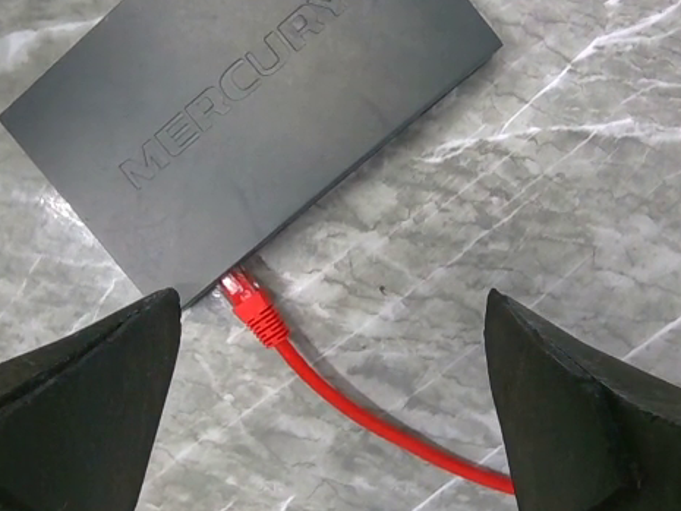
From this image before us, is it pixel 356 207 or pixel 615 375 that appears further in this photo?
pixel 356 207

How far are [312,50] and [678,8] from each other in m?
0.14

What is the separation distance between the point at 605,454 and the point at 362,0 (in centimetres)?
16.8

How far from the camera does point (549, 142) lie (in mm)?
222

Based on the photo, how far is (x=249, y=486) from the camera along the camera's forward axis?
0.825ft

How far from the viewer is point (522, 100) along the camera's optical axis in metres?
0.22

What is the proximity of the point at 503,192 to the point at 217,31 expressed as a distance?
0.12 meters

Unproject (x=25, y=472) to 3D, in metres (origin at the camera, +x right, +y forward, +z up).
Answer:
(-0.044, 0.082, -0.030)

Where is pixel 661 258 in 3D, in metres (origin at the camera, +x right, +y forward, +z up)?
(0.126, 0.224, -0.001)

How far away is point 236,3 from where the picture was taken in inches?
7.88

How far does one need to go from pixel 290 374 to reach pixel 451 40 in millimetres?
145

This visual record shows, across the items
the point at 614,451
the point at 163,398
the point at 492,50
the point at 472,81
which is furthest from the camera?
the point at 472,81

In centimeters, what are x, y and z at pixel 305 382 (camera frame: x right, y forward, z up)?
(-1.5, 24.3, -5.3)

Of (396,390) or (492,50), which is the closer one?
(492,50)

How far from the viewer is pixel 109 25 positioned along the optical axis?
0.20 metres

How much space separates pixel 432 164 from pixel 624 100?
0.08 meters

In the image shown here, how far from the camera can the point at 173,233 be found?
0.702 ft

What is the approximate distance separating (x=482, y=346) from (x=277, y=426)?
0.303ft

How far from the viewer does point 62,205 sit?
24.1cm

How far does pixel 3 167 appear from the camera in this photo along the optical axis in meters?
0.24

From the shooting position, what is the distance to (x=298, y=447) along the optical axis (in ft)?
0.81

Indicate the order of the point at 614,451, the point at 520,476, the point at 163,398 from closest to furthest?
the point at 614,451 → the point at 520,476 → the point at 163,398

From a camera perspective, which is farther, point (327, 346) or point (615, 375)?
point (327, 346)
